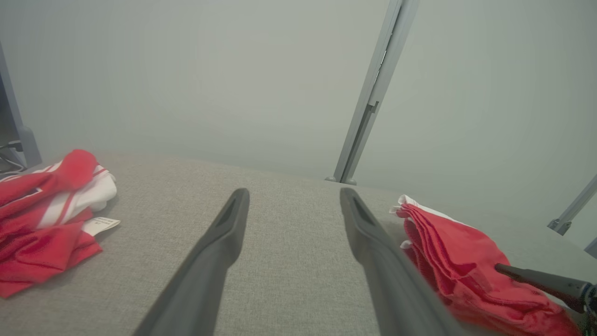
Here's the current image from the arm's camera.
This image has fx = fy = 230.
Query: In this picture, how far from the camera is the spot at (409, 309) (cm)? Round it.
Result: 5
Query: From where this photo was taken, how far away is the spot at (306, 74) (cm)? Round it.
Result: 62
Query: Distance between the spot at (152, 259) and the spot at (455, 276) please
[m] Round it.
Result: 0.27
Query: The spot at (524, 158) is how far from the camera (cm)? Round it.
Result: 77
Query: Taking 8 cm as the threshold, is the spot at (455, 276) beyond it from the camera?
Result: Yes
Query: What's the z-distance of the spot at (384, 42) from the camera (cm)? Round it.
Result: 60
